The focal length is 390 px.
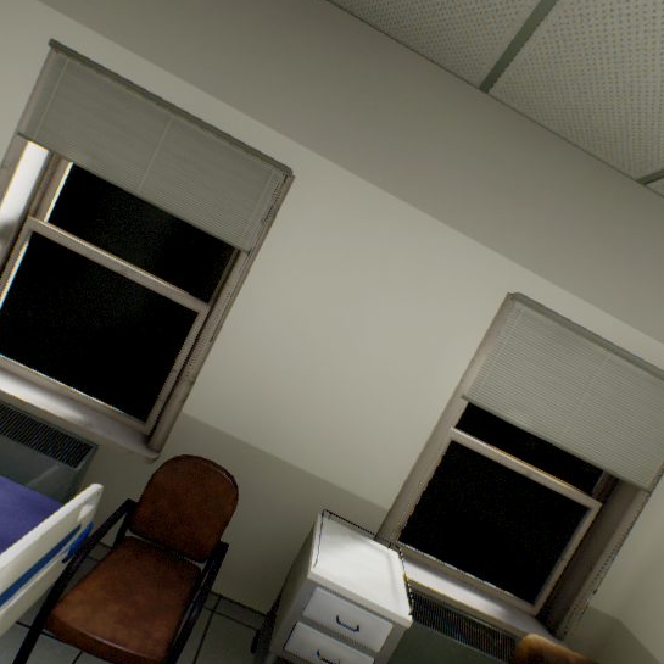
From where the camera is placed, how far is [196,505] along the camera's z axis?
1931 millimetres

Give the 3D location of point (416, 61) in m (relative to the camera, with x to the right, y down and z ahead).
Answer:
(0.45, -1.42, 2.11)

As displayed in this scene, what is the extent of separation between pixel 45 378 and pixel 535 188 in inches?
117

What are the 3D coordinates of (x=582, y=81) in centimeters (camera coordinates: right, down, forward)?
(110, -109, 172)

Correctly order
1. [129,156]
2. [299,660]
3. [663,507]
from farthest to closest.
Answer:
1. [663,507]
2. [129,156]
3. [299,660]

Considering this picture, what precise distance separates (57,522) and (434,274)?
2004mm

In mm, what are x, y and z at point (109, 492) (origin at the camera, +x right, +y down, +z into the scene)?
(-1274, 925, 2227)

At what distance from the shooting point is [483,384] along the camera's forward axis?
2.18m

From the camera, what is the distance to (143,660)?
142 centimetres

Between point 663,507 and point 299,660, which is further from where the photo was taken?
point 663,507

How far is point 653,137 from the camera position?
1.81 meters

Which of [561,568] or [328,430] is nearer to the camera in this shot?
[328,430]

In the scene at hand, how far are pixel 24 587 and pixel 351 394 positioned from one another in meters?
1.57

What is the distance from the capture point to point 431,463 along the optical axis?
2.36 meters

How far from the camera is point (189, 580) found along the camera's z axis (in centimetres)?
183

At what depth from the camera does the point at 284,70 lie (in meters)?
2.10

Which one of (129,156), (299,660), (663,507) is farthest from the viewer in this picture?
(663,507)

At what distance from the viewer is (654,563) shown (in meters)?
2.31

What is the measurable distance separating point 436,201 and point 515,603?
8.40ft

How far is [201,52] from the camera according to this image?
209cm

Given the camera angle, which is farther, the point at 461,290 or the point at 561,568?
the point at 561,568

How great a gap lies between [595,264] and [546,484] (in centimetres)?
135

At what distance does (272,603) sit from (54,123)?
290cm
